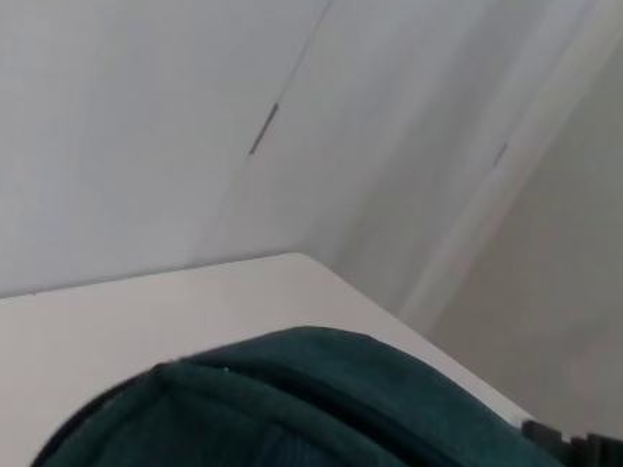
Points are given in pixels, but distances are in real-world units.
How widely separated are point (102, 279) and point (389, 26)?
307 mm

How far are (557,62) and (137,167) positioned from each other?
2.849ft

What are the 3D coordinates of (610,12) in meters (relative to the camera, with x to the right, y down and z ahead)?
(0.449, -0.333, 1.328)

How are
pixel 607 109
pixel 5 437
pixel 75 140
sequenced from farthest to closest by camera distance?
pixel 607 109 → pixel 75 140 → pixel 5 437

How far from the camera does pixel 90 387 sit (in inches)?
18.93

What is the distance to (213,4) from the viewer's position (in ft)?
1.623

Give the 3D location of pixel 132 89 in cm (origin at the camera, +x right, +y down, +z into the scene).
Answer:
(-9.9, -7.9, 48.0)

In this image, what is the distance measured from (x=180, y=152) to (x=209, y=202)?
0.267ft

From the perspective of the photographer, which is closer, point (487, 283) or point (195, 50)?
point (195, 50)

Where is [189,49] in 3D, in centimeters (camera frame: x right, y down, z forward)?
(-7.0, -10.6, 50.1)

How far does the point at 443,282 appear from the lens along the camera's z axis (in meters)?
1.533

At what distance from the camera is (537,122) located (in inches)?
54.20

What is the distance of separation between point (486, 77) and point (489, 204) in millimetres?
493

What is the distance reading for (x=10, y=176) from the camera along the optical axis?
443mm

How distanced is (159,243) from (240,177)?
0.083 m

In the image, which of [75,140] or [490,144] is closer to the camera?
[75,140]

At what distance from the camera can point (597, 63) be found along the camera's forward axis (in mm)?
1490

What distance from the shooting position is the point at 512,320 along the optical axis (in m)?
1.650

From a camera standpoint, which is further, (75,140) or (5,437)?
(75,140)

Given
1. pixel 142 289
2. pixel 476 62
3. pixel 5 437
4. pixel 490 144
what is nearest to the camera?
pixel 5 437

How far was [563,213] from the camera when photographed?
160.7 cm

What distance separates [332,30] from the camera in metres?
0.628

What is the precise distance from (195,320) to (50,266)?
12.7cm
